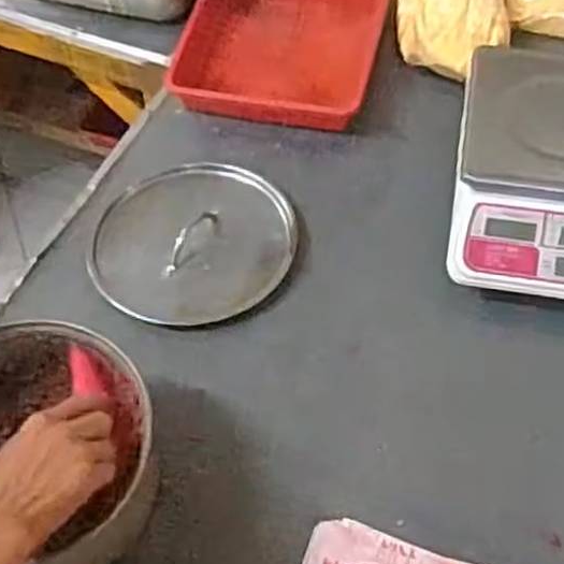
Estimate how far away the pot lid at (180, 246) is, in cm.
93.6
